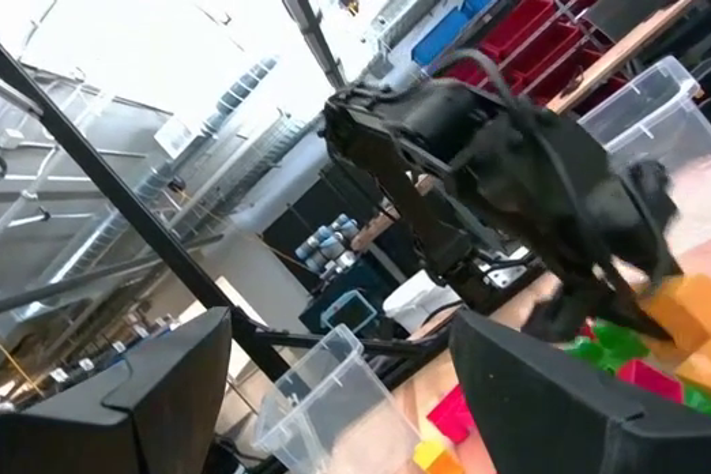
> What left-right and up-down translation of the end effector aligns it with the small yellow block located at (433, 458), leaving depth alone?
a: right 0.12 metres, then up 0.31 metres
b: left 0.12 metres, then up 0.31 metres
c: left 0.12 metres, then down 0.31 metres
d: right 0.12 metres, then down 0.31 metres
d
> What is the projected distance from the fingertips to the small yellow block located at (433, 458) along the approach direction?
a: 0.25 metres
b: 0.14 metres
a
